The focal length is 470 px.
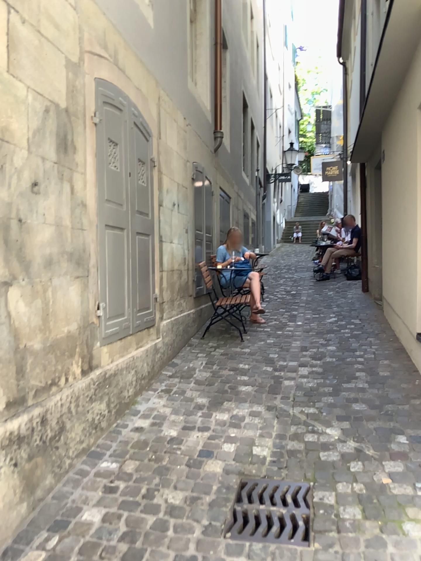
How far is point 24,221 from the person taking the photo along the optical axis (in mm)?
2129

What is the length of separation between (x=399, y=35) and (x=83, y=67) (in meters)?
2.59

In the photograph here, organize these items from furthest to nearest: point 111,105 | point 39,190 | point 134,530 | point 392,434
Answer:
point 111,105 → point 392,434 → point 39,190 → point 134,530

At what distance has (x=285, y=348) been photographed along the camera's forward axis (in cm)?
483

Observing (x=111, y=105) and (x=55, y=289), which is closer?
(x=55, y=289)

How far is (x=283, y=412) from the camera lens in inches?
129

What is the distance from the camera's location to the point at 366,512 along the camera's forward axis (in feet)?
6.92

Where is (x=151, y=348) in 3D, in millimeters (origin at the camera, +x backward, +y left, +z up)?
(-3812, 492, -570)

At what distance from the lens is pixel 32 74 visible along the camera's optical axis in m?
2.20

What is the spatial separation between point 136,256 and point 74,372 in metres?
1.19

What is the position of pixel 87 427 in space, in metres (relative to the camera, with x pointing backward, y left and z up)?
(-2.70, 0.72, -0.86)

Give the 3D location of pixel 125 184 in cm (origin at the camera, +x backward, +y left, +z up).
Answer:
(-332, 62, 68)

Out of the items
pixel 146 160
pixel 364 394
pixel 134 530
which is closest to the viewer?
pixel 134 530

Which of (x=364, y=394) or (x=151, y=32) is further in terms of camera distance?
(x=151, y=32)

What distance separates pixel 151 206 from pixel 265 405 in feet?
5.99

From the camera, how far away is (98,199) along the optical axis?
2914mm

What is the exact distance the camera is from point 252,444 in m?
2.83

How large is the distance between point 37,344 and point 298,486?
1.48 m

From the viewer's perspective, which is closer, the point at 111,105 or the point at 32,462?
the point at 32,462

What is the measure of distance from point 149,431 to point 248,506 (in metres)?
0.93

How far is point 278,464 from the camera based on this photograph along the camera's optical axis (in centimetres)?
260

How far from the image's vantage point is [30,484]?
212cm

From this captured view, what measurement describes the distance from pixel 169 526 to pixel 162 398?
4.74ft
